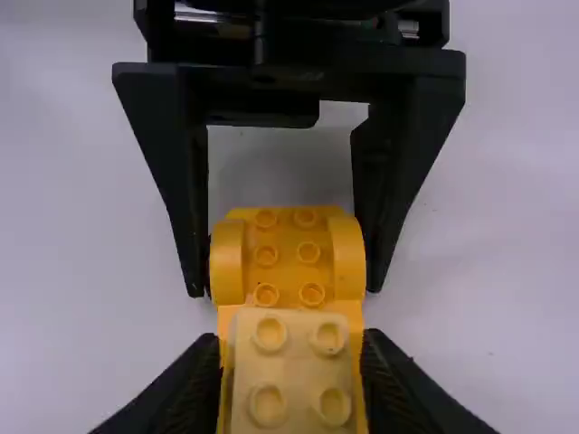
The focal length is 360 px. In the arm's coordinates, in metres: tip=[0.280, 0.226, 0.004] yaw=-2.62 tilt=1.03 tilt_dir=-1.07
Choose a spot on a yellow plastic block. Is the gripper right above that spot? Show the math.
Yellow plastic block: at (288, 383)
Where the gripper would land: (293, 351)
Offset right in the picture ≈ -0.001 m
Offset up in the picture ≈ -0.008 m
Picture right, in the arm's axes = (cos(yaw), sin(yaw)) = (cos(-2.62), sin(-2.62)) = (-0.867, -0.498)
Picture up, in the arm's axes = (-sin(yaw), cos(yaw)) = (0.498, -0.867)
Move = offset right × picture right + offset up × picture up = -0.001 × (-0.867, -0.498) + (-0.008) × (0.498, -0.867) = (-0.003, 0.007) m
Goal = tip + move = (0.280, 0.226) + (-0.003, 0.007) = (0.277, 0.233) m
Distance to move = √((-0.003)² + 0.007²) = 0.008 m
Lined up (within 0.02 m)? 0.008 < 0.02, so yes
